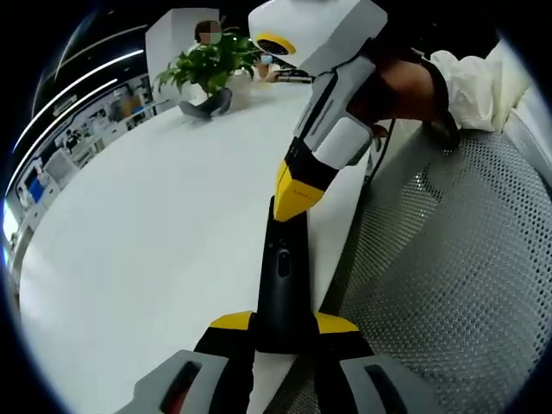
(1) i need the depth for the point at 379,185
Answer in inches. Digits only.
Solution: 7.7
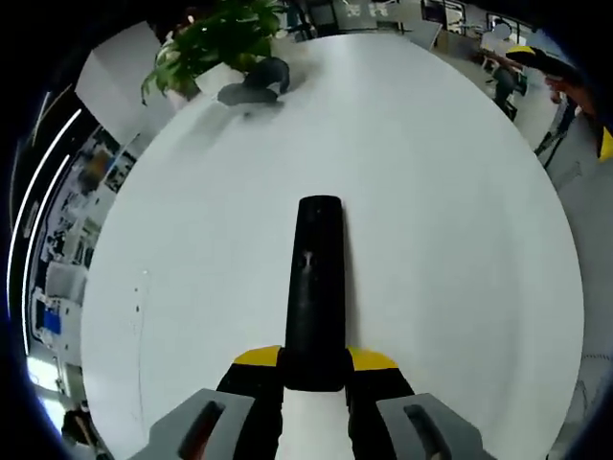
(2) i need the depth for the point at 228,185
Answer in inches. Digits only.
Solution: 9.4
